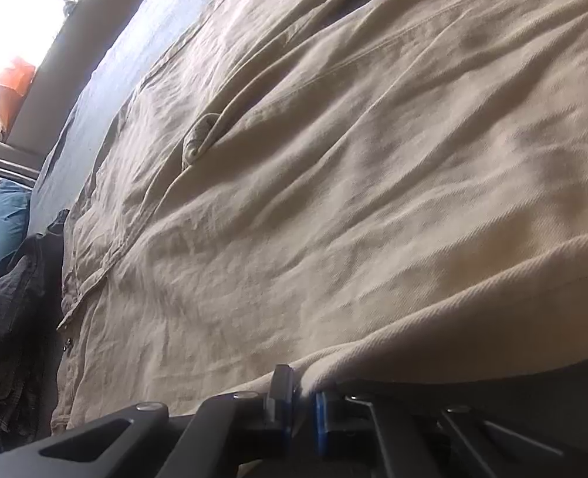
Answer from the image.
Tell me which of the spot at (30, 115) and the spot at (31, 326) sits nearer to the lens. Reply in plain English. Going with the spot at (31, 326).
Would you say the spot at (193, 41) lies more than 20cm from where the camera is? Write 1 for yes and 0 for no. 1
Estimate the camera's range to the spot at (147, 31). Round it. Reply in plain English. Looks like 65cm.
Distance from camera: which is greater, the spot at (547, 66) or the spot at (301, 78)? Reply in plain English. It's the spot at (301, 78).
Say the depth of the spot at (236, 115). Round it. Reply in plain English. I'd say 26cm.
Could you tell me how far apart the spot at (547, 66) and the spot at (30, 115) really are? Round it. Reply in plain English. I get 195cm.
